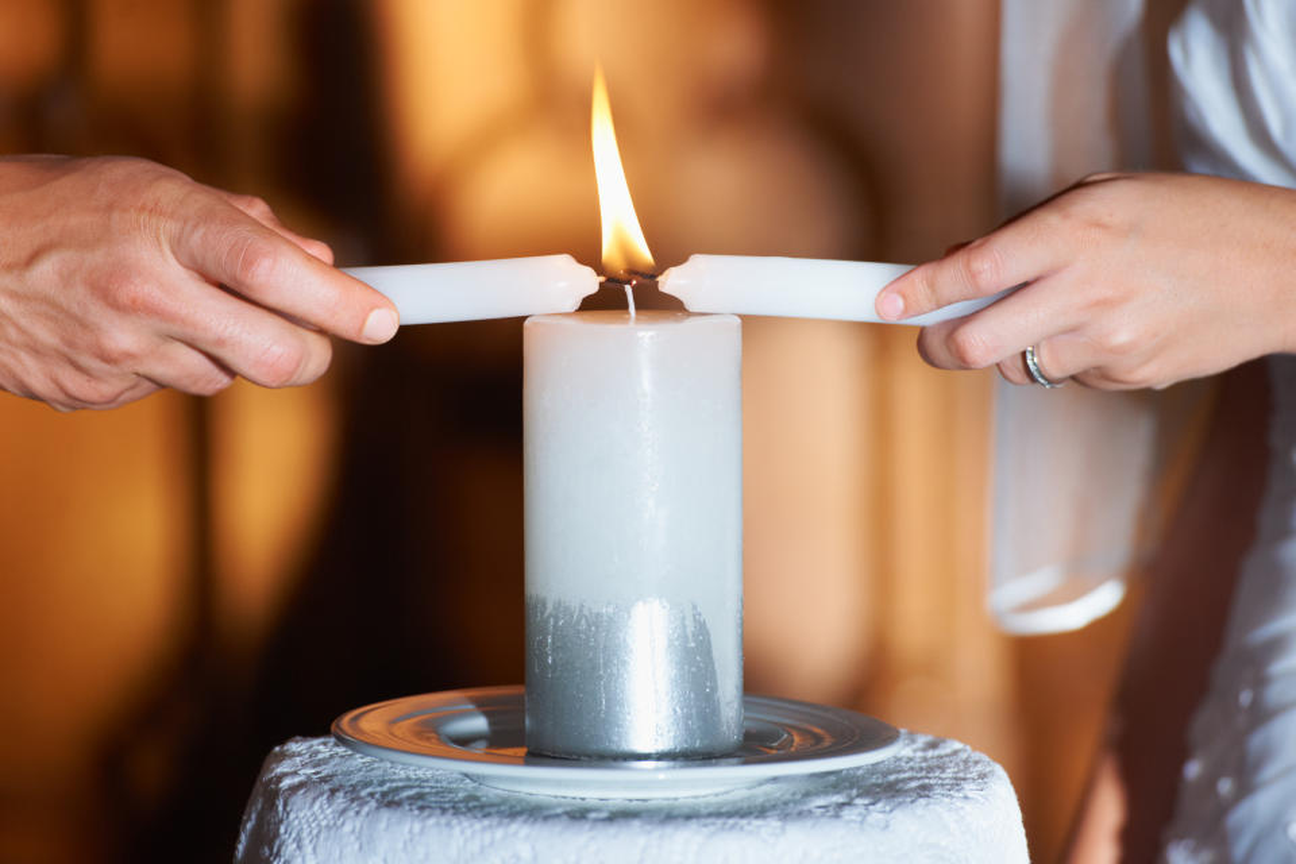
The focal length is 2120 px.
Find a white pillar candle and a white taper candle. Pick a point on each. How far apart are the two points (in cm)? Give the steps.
White pillar candle: at (633, 535), depth ≈ 68.6 cm
White taper candle: at (795, 288), depth ≈ 69.1 cm
Offset in the image plane ≈ 9.6 cm
Depth offset = 69.1 − 68.6 = 0.5 cm
Distance = √(offset in the image plane² + depth offset²) = √(9.6² + 0.5²) = 9.6 cm
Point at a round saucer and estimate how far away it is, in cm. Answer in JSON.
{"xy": [508, 763], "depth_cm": 64.4}
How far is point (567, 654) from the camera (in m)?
0.69
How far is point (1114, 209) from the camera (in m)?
0.76
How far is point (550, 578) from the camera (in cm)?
70.1
